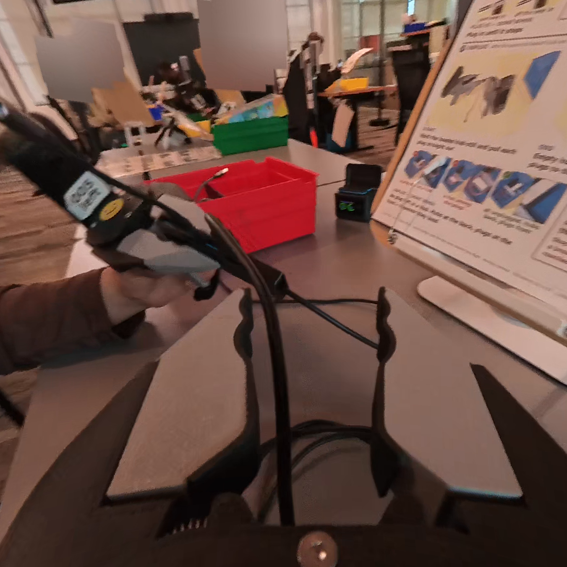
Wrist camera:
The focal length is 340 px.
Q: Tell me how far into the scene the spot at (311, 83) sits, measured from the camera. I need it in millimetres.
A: 1920 mm
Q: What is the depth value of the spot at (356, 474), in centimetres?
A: 23.7 cm
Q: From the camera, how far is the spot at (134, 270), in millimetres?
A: 350 mm
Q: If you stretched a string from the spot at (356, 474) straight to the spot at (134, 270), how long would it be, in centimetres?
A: 27.6 cm
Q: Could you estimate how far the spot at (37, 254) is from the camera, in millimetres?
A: 2887 mm
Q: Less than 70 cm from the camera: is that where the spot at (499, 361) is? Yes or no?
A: yes
